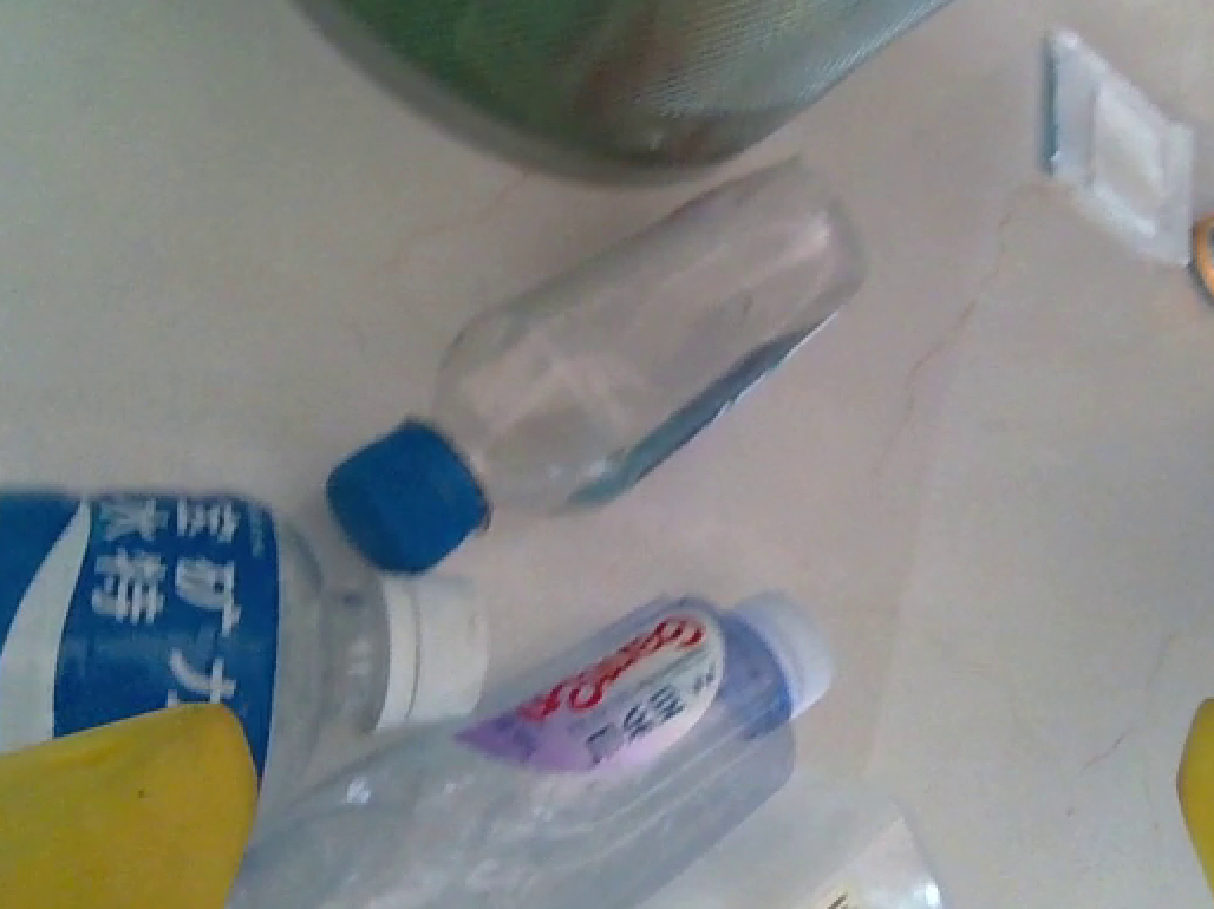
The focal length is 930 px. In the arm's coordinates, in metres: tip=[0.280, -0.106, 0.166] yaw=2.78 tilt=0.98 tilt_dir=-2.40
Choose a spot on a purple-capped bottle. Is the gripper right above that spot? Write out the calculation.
Purple-capped bottle: pixel (544, 770)
Going straight down, the gripper lands at: (397, 768)
Error right in the image ≈ 0.027 m
Error up in the image ≈ -0.001 m
Image right, in the arm's axes = (cos(yaw), sin(yaw)) = (cos(2.78), sin(2.78)) = (-0.935, 0.354)
Image up, in the arm's axes = (-sin(yaw), cos(yaw)) = (-0.354, -0.935)
Move = error right × image right + error up × image up = 0.027 × (-0.935, 0.354) + (-0.001) × (-0.354, -0.935) = (-0.025, 0.010) m
Goal = tip + move = (0.280, -0.106) + (-0.025, 0.010) = (0.255, -0.096) m
Distance to move = √((-0.025)² + 0.010²) = 0.027 m
Lined up (within 0.02 m)? 0.027 ≥ 0.02, so no
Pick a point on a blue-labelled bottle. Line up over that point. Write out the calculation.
Blue-labelled bottle: pixel (166, 631)
Going straight down, the gripper lands at: (397, 768)
Error right in the image ≈ -0.046 m
Error up in the image ≈ 0.019 m
Image right, in the arm's axes = (cos(yaw), sin(yaw)) = (cos(2.78), sin(2.78)) = (-0.935, 0.354)
Image up, in the arm's axes = (-sin(yaw), cos(yaw)) = (-0.354, -0.935)
Move = error right × image right + error up × image up = -0.046 × (-0.935, 0.354) + 0.019 × (-0.354, -0.935) = (0.036, -0.034) m
Goal = tip + move = (0.280, -0.106) + (0.036, -0.034) = (0.316, -0.140) m
Distance to move = √(0.036² + (-0.034)²) = 0.050 m
Lined up before the move (within 0.02 m)? 0.050 ≥ 0.02, so no
